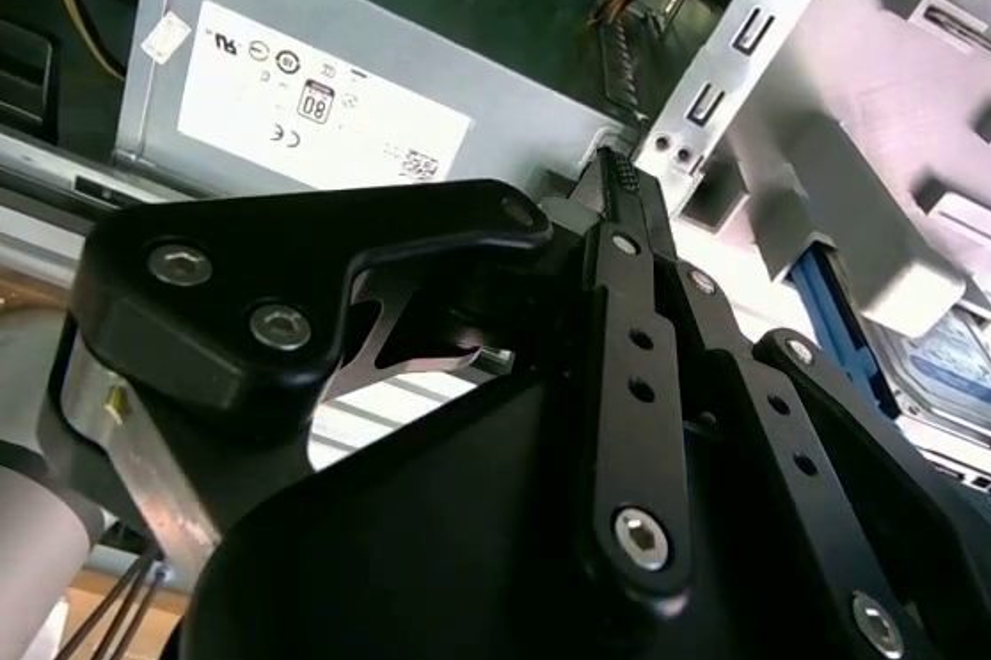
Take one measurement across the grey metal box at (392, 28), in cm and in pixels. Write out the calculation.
Actual span ~ 14.5 cm
Edge pixels: (136, 31), (585, 26)
Span in the image = sqrt((585 - 136)**2 + (31 - 26)**2) = 449 px
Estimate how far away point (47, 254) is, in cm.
42.4
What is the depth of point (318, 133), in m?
0.207
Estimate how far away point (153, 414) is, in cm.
7.3
